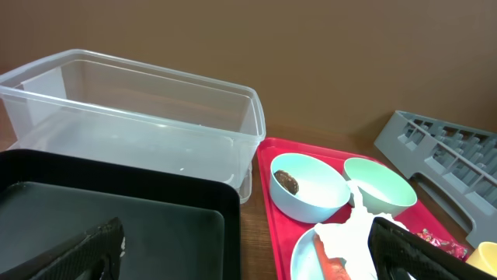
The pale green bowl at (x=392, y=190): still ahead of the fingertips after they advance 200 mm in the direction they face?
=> yes
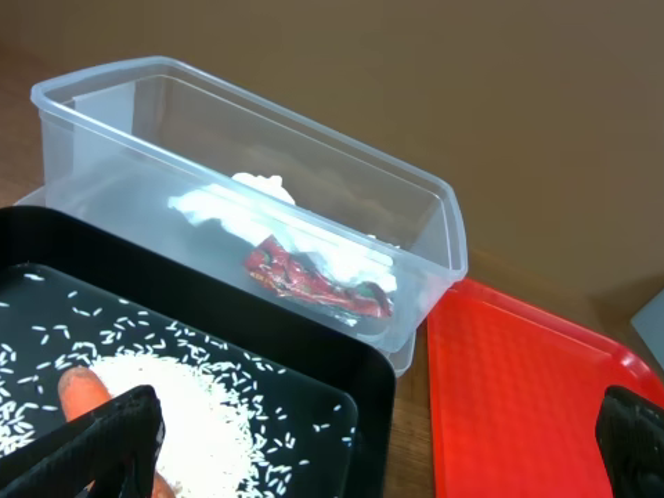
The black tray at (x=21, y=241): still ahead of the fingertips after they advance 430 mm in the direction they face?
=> no
